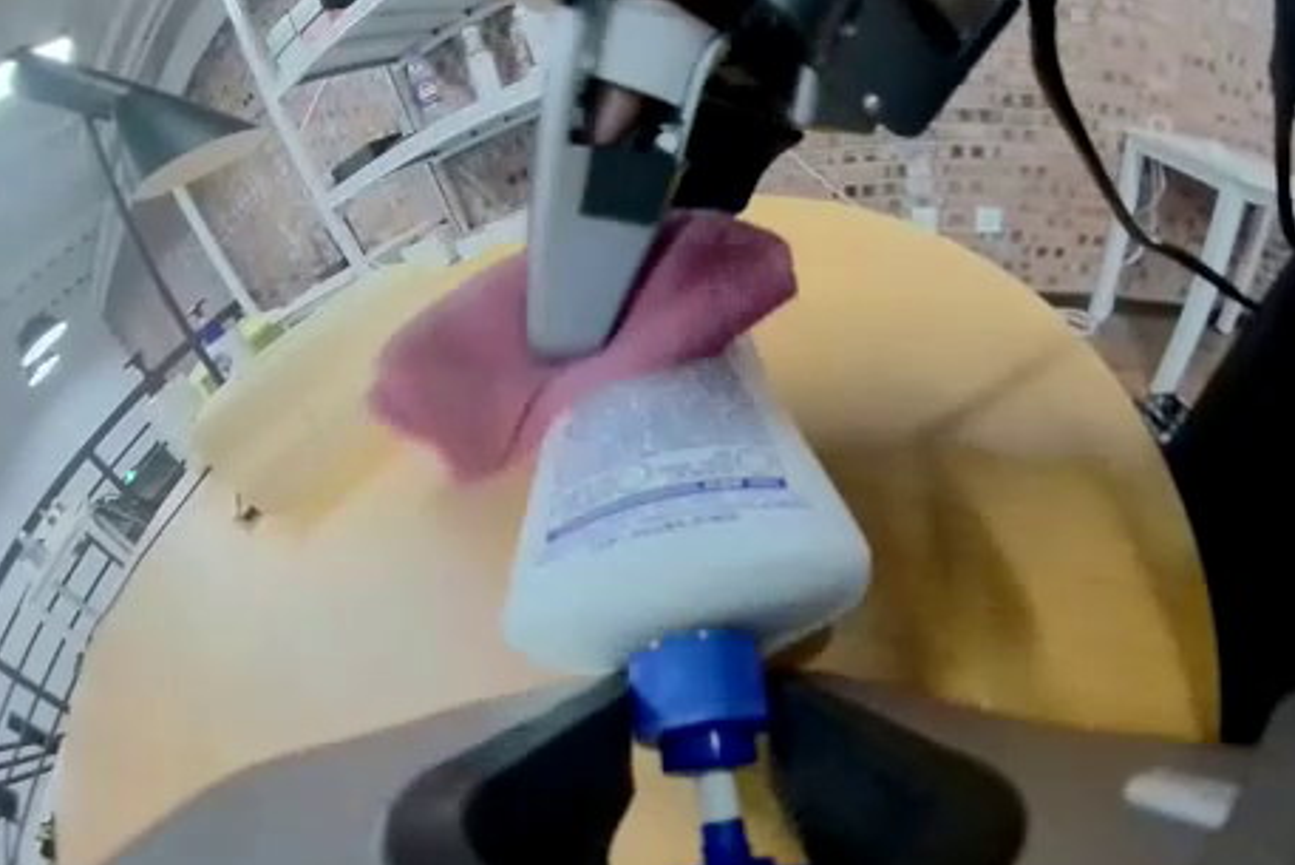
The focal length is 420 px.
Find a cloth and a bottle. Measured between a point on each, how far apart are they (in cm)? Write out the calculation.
Cloth: pixel (466, 387), depth ≈ 12.8 cm
Bottle: pixel (684, 509), depth ≈ 10.6 cm
Gap in the image plane ≈ 7.9 cm
Depth gap = 12.8 - 10.6 = 2.2 cm
Straight-line distance = √(gap in the image plane² + depth gap²) = √(7.9² + 2.2²) = 8.2 cm
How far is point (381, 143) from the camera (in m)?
0.915
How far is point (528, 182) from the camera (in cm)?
140.8
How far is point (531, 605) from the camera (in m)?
0.108
